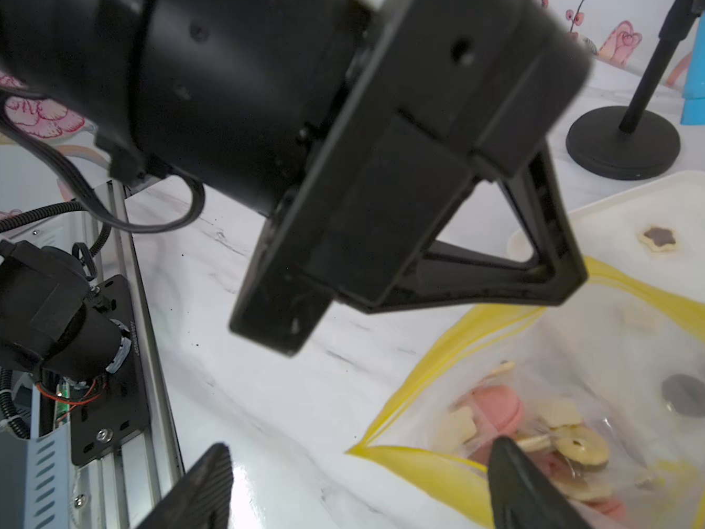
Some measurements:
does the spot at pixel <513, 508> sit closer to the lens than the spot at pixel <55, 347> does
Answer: Yes.
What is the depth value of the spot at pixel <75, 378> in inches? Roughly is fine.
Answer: Its depth is about 14 inches.
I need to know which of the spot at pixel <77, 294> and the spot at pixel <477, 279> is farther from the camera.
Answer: That would be the spot at pixel <77, 294>.
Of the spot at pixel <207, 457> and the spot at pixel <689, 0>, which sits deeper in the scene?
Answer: The spot at pixel <689, 0> is further.
